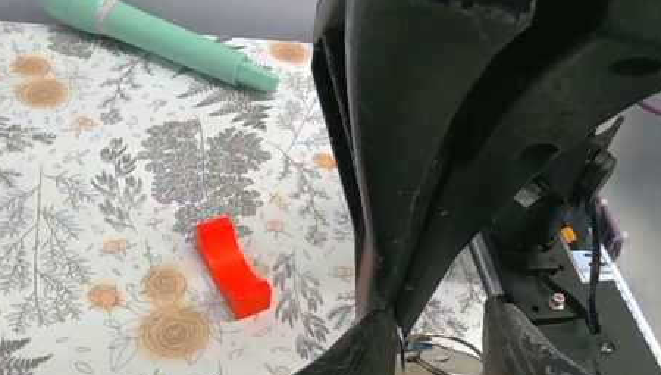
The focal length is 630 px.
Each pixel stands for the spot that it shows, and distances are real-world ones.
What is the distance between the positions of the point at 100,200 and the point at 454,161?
1.476ft

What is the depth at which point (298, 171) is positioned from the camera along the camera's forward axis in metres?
0.576

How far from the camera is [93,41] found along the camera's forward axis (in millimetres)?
675

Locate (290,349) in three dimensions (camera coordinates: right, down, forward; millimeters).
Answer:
(-27, 112, 442)

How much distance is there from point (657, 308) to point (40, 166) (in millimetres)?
519

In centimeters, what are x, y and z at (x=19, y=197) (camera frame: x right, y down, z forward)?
(-22.6, 0.9, 51.7)

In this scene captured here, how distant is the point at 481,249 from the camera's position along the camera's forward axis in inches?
20.85

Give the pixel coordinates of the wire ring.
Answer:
[453,358]

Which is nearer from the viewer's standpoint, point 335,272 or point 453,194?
point 453,194

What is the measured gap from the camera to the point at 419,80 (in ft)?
0.311

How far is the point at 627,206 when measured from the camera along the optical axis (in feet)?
1.952

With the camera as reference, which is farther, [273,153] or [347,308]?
[273,153]

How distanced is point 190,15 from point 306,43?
12.7cm

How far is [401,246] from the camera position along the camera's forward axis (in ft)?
0.448

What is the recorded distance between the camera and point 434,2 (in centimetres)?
7.6

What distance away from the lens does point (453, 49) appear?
0.085 meters

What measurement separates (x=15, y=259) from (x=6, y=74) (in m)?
0.218

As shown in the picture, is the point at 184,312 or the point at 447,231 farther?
the point at 184,312
